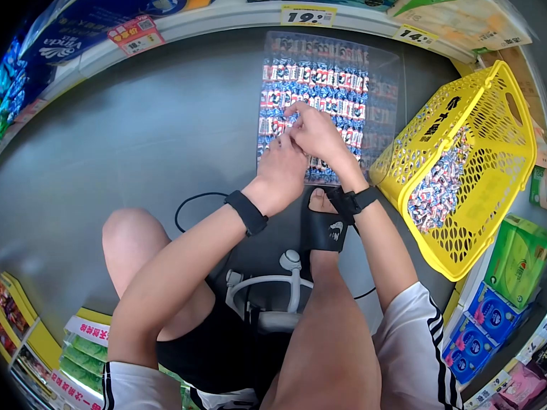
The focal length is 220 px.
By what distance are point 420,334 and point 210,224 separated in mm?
309

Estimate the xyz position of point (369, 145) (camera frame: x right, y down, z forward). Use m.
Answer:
(0.226, -0.144, 0.474)

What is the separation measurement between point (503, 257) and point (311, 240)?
2.156 feet

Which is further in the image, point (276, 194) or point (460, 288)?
point (460, 288)

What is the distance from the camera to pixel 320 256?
1.556 ft

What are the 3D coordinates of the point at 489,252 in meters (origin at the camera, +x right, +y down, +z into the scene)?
(0.700, 0.155, 0.442)

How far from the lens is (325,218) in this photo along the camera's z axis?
0.493m

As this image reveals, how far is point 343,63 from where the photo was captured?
408mm

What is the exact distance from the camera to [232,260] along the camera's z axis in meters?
0.584

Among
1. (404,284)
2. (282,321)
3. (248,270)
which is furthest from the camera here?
(248,270)

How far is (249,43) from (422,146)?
43.8 cm

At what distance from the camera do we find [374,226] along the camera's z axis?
29.4 centimetres

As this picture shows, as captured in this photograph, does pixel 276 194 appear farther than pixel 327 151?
No

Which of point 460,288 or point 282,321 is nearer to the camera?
point 282,321

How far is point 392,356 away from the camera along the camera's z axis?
0.723 ft

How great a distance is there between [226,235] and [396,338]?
0.273 metres

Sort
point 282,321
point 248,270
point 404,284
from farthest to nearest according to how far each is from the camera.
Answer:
point 248,270
point 282,321
point 404,284

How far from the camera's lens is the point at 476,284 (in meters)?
0.488

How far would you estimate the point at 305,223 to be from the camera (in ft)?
1.735

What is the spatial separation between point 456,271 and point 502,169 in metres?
0.320

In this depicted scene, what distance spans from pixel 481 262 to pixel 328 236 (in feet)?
1.902

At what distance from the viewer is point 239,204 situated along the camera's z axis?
0.274 m

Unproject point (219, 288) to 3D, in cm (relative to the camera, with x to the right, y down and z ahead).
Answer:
(-16.4, 24.2, 59.5)
